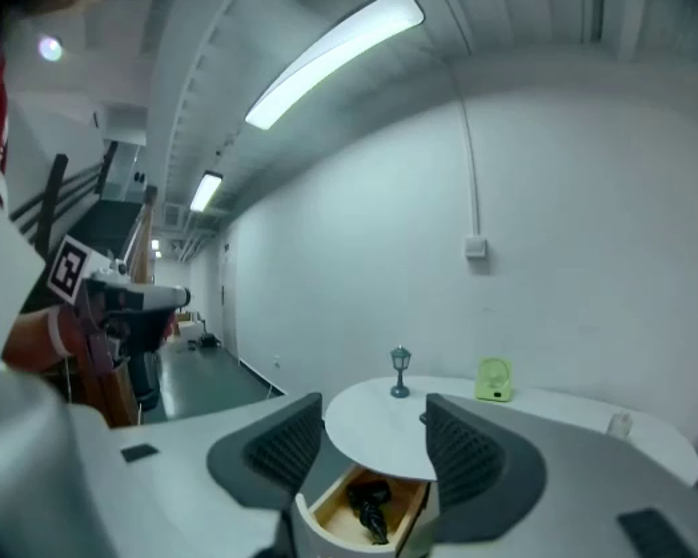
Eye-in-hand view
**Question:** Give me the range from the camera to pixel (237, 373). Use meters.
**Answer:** Close to 2.144 meters.

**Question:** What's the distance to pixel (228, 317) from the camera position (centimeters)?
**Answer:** It's roughly 279.9 centimeters from the lens.

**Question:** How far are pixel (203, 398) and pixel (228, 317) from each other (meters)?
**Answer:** About 1.442 meters apart.

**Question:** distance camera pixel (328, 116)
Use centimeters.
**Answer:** The depth is 155.8 centimeters.

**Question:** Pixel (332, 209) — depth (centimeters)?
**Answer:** I'd say 142.9 centimeters.

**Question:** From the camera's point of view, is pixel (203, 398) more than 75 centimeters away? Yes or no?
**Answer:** yes

